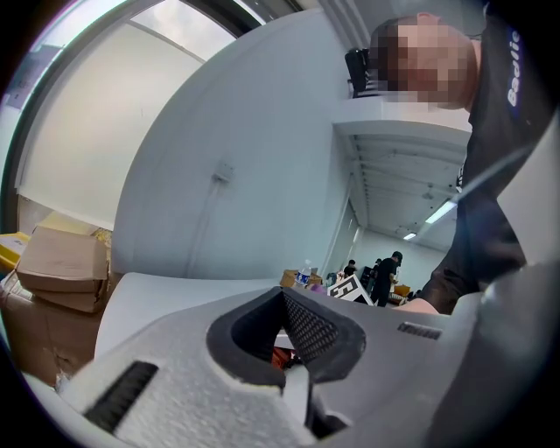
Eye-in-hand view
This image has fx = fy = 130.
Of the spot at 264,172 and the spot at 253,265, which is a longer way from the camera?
The spot at 253,265 is the more distant one.

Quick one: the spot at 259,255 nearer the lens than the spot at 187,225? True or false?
False

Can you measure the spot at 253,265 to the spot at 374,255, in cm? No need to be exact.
Estimated: 446 centimeters.

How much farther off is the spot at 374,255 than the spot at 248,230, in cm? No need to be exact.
It's 301 centimeters deeper.

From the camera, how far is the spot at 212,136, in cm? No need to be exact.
I'd say 48 centimeters.

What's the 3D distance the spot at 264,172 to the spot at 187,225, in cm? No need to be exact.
I get 49 centimeters.

